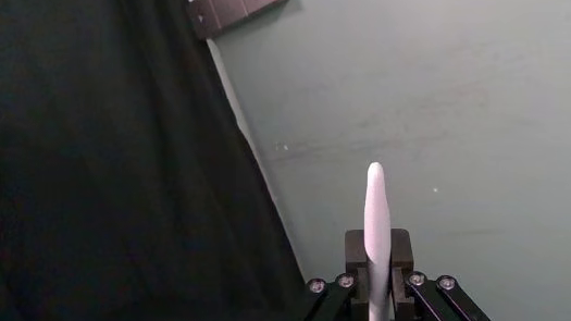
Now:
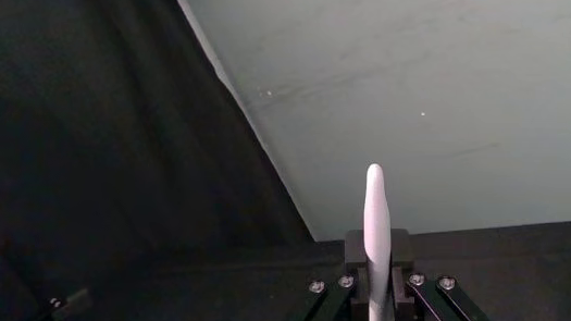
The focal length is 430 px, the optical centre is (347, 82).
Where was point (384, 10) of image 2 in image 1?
[407, 86]
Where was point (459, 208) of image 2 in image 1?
hidden
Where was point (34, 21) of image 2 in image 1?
[76, 57]
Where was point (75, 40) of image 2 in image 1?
[110, 78]
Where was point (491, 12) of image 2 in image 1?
[510, 102]
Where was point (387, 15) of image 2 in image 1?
[410, 92]
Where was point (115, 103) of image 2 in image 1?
[137, 142]
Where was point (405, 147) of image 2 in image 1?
[413, 219]
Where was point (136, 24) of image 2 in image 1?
[168, 68]
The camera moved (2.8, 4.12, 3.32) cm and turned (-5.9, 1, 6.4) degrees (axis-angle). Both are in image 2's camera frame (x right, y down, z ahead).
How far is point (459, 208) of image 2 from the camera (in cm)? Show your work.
In image 1: hidden, so can't triangulate
Depth ≈ 83.0 cm
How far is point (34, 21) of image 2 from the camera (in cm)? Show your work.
In image 1: (76, 57)
Lens distortion: small
Without the rotation = (76, 57) rotated by (5.9, -1, -6.4) degrees = (60, 43)
Disparity in x = 60 - 34 = 26 px
Pixels from centre = 60 - 347 = -287 px
Depth = (focal length × move right - pixels from centre × move ahead) / disparity = (430 × 2.8 - (-287) × 3.32) / 26 = (1204 - (-952.84)) / 26 = 2156.84 / 26 = 83.0 cm
